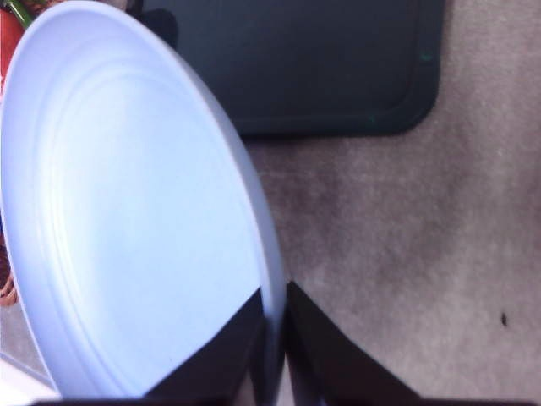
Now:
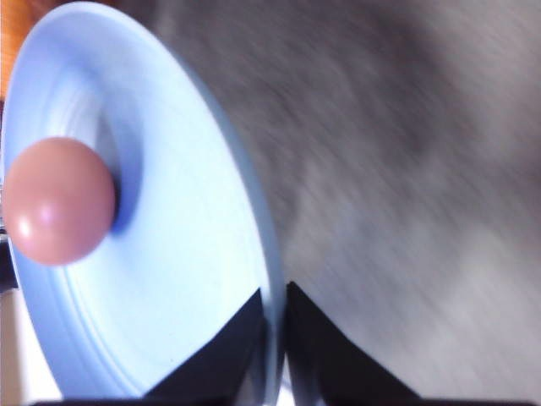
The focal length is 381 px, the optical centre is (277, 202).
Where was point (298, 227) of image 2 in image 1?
hidden
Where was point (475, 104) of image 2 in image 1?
[338, 232]
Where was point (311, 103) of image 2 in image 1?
hidden
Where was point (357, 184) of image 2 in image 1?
hidden
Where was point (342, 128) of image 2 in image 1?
hidden
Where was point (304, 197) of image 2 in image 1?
hidden
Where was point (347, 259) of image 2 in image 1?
hidden
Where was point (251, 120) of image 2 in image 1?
hidden
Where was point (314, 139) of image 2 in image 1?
hidden
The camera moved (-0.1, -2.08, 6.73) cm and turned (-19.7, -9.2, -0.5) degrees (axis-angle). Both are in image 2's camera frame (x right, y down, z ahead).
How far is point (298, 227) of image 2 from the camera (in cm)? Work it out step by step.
In image 1: hidden, so can't triangulate
Depth ≈ 19.5 cm
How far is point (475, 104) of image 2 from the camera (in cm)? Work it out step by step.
In image 1: (338, 232)
Lens distortion: small
Corrected for the turn = (338, 232) rotated by (19.7, 9.2, 0.5) degrees = (407, 98)
Disparity in x = 407 − 475 = -68 px
Pixels from centre = 407 − 277 = 130 px
Depth = (focal length × move right − pixels from centre × move ahead) ÷ disparity = (381 × (-0.1) − 130 × 6.73) ÷ (-68) = (-38.1 − 874.9) ÷ (-68) = -913 ÷ (-68) = 13.4 cm
